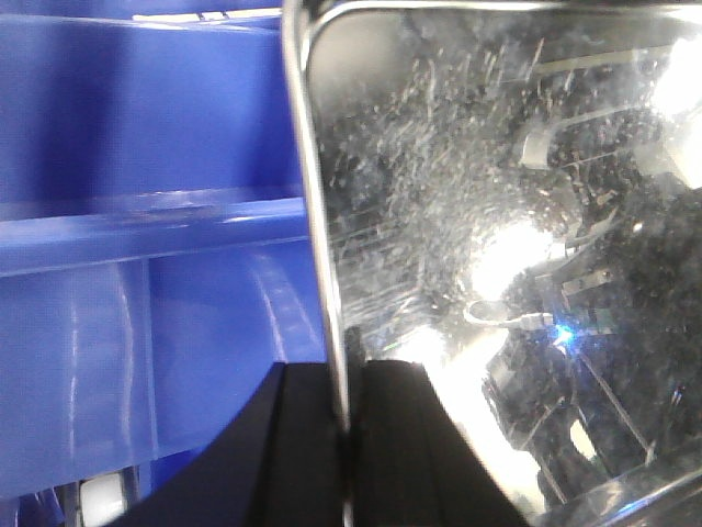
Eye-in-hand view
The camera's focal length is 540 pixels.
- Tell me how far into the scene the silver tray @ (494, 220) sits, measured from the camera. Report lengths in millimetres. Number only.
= 157
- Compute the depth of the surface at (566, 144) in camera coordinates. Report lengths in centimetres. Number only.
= 16.6
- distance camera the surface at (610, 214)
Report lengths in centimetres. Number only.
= 18.0
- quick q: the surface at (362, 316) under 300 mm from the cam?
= Yes
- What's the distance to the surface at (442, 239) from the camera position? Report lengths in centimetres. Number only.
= 15.1
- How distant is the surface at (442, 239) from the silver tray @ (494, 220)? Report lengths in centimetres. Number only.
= 1.8
